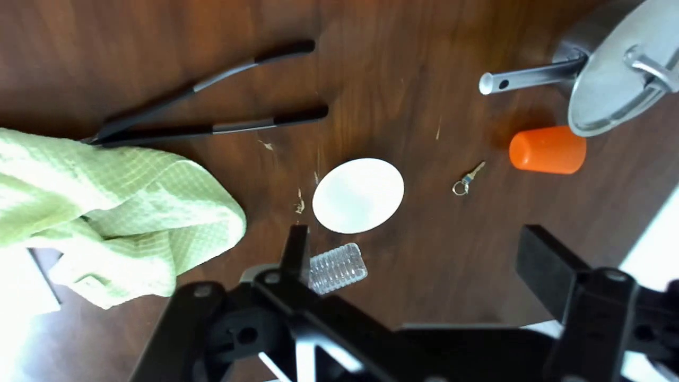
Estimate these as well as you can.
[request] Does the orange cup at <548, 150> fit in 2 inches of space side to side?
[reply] Nope.
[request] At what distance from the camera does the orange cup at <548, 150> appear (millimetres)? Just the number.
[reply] 572
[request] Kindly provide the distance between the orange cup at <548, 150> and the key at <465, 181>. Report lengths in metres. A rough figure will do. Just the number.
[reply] 0.13
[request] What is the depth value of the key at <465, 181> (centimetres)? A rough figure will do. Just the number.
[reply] 65
